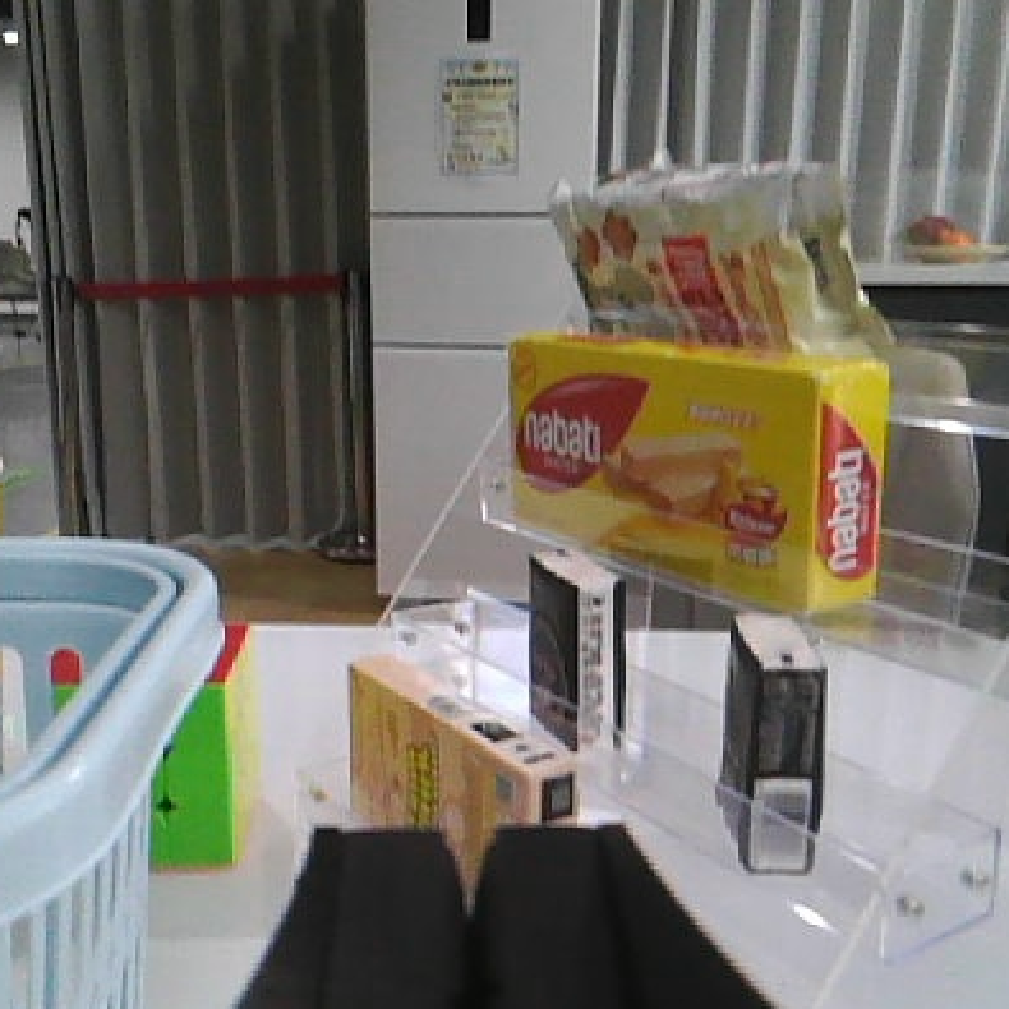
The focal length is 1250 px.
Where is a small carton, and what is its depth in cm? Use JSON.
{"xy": [719, 468], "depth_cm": 49.4}
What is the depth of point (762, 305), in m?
0.52
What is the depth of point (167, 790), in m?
0.57
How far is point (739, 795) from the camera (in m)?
0.43
